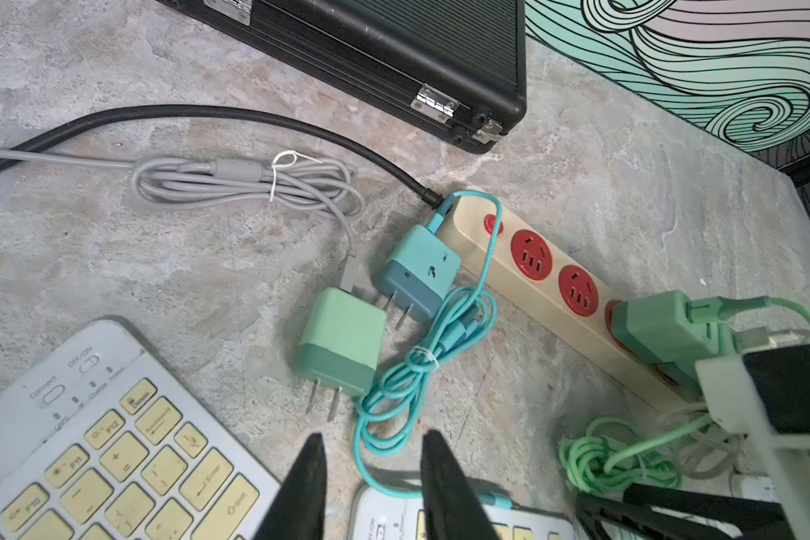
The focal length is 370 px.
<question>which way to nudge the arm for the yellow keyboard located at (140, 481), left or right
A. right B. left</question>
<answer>B</answer>
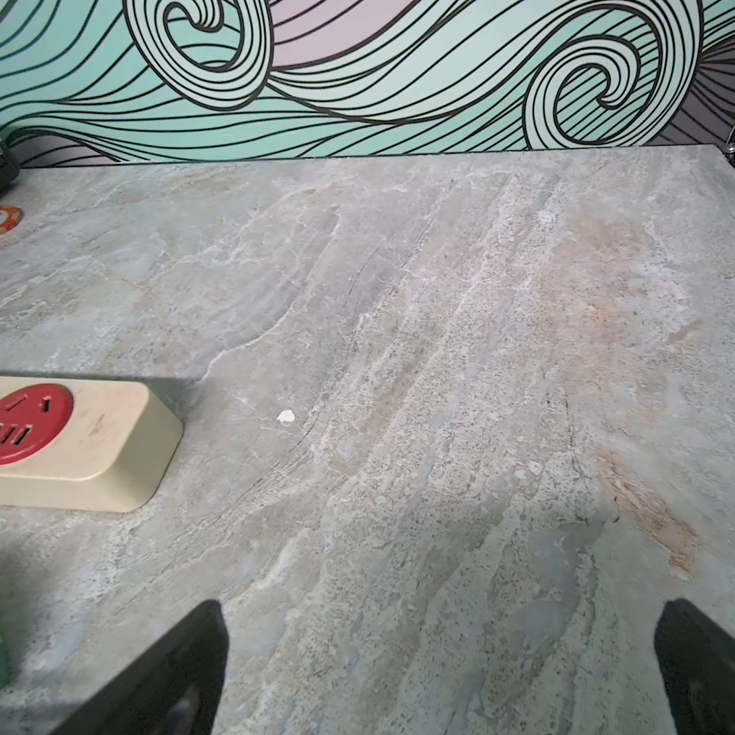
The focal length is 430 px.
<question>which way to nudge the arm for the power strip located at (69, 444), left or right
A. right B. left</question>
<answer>B</answer>
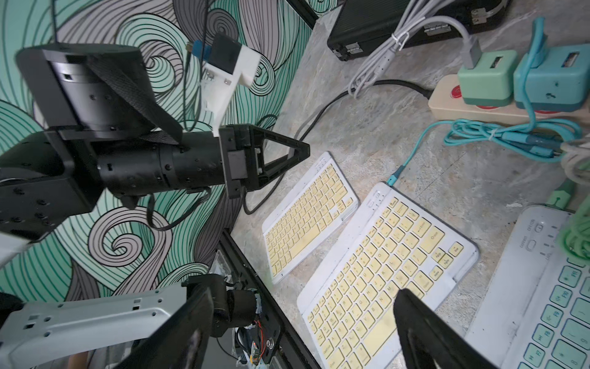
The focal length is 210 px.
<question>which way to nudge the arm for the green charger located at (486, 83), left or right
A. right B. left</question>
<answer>A</answer>
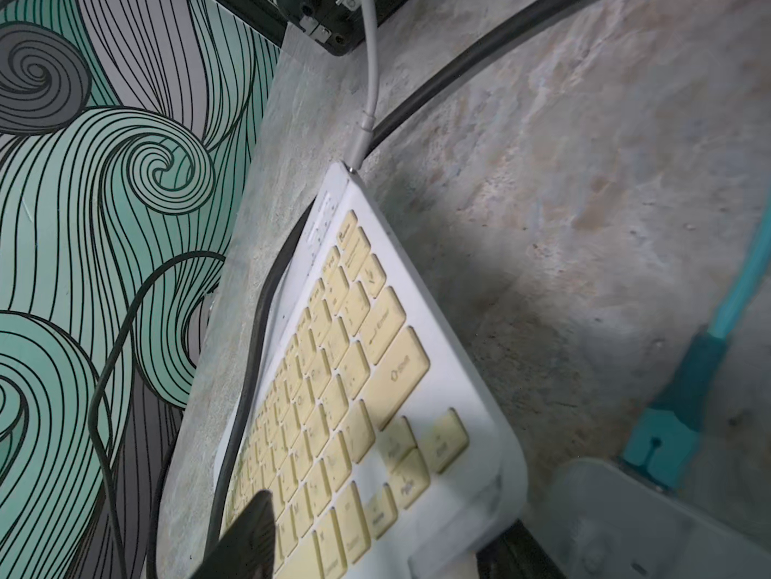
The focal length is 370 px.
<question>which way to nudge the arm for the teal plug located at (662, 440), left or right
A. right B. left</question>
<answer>A</answer>
